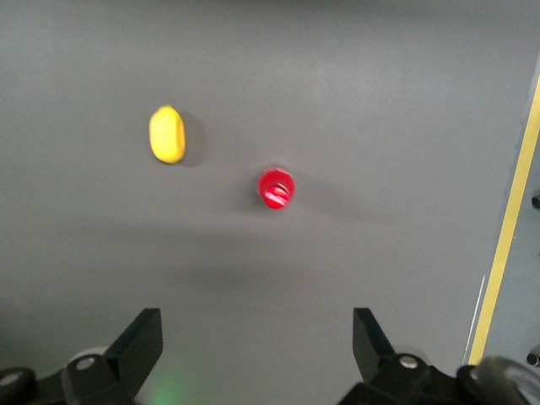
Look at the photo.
Is a yellow strip in the frame? Return a boolean. true
Is point (302, 41) further back in the scene than point (220, 334)? Return a boolean. false
Would point (259, 267) be more than 30 cm from the camera in this shot? Return a boolean. true
